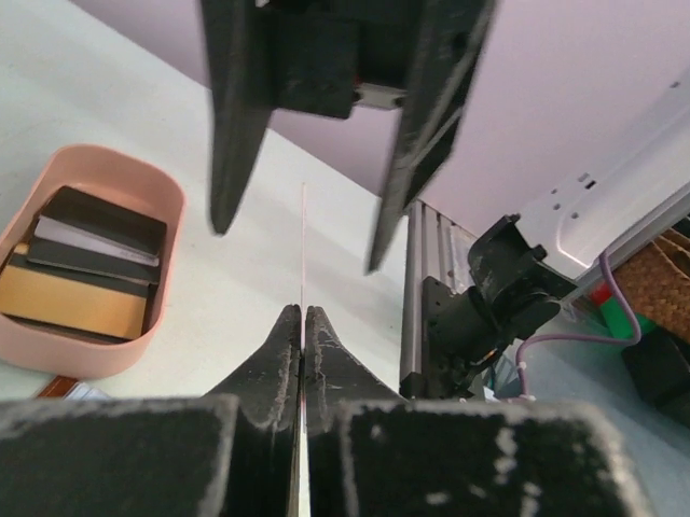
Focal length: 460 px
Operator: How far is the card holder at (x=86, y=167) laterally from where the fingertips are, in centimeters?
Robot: left: 17.7 cm
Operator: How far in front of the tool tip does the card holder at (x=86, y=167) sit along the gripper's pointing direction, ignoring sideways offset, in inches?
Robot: 8.4 in
